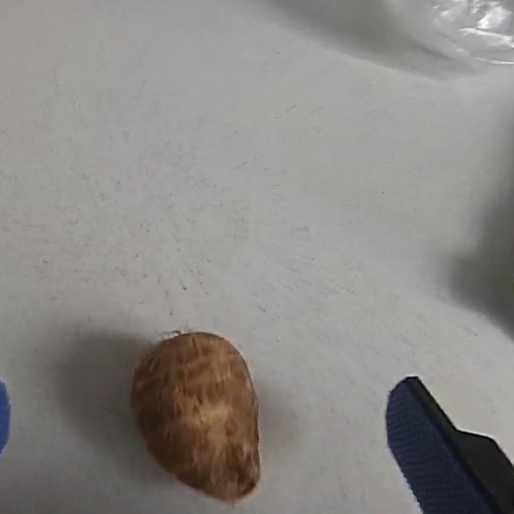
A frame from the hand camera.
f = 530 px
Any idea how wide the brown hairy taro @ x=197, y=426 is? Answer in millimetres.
Around 27 mm
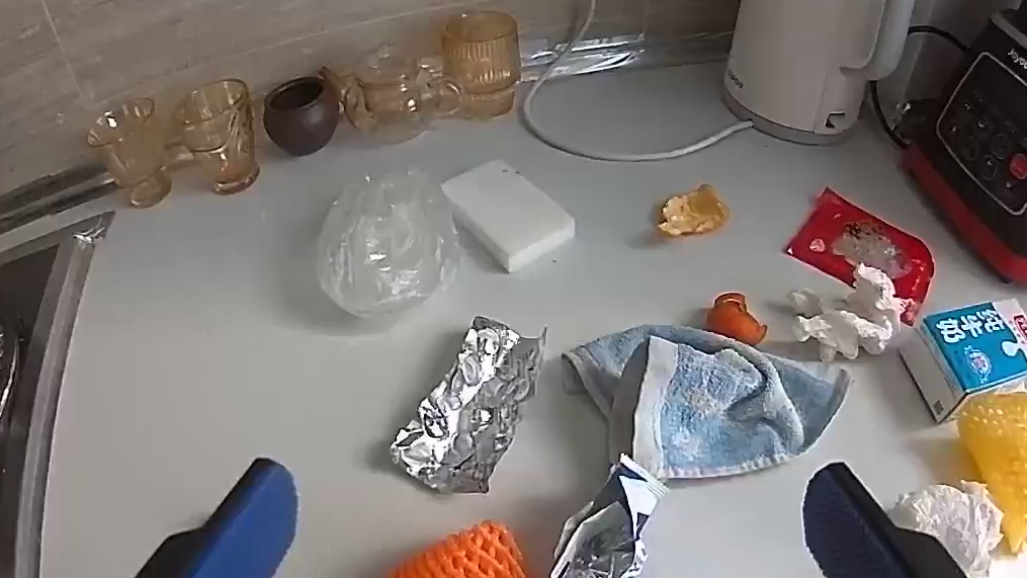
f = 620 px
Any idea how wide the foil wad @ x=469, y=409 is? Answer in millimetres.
Around 55 mm
